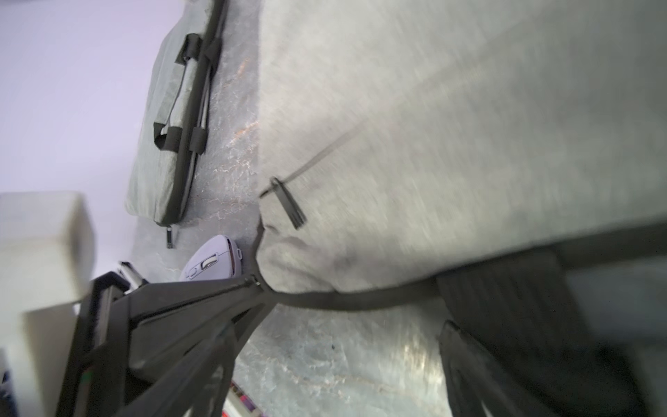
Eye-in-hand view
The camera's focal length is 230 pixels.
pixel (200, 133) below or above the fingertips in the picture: Above.
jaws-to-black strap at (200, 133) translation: Left 20.6 cm, up 2.0 cm, forward 30.2 cm.
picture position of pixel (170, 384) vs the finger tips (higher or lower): Lower.
